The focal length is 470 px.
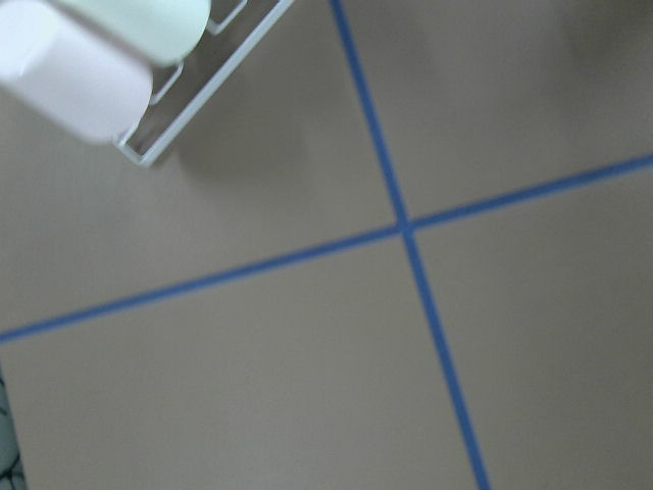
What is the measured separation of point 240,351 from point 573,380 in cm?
26.7

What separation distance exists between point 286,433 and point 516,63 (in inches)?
14.04

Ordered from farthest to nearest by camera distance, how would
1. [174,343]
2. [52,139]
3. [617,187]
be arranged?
[52,139], [174,343], [617,187]

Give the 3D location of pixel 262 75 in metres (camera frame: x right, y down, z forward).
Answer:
(-0.056, -0.151, 0.415)

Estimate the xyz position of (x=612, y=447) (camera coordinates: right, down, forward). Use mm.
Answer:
(216, 151, 357)

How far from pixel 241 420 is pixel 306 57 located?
1.034 feet

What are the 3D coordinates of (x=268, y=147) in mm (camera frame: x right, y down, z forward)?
(-50, -87, 411)

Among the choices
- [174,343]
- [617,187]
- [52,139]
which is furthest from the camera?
[52,139]

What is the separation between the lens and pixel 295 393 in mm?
397

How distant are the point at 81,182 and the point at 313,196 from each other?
21.9cm

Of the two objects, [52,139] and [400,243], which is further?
[52,139]

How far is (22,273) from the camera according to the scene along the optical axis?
0.443m

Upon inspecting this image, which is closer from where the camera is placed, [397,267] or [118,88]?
[118,88]

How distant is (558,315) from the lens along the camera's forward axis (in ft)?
1.207

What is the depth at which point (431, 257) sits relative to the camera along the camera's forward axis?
0.385 meters

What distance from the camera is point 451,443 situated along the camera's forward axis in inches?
14.78

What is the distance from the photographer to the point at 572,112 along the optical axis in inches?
14.71

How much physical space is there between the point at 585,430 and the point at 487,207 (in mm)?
186

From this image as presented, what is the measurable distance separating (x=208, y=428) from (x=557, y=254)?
321 millimetres

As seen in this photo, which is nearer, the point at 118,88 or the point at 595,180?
the point at 118,88

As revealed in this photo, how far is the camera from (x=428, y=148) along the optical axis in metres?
0.390

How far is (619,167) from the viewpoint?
1.202 ft

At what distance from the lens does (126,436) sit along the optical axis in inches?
16.47
